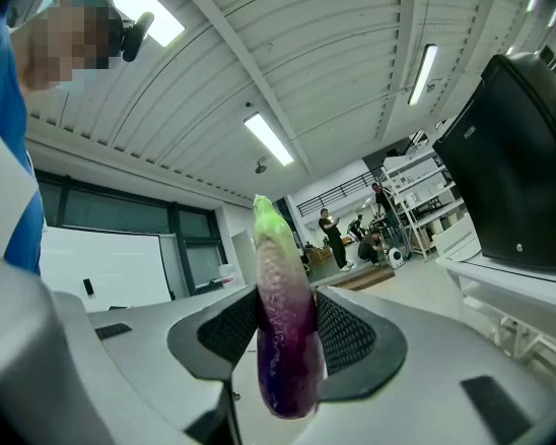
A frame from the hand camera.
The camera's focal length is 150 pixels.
Prompt: quick q: the spot at pixel (269, 312) under 0.71 feet from the cam?
Response: yep

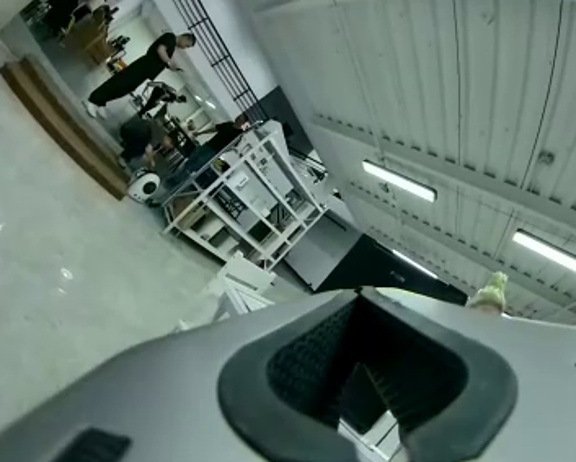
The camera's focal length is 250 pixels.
Prompt: quick q: the spot at pixel (212, 164) under 5.4 feet from the cam?
Response: nope

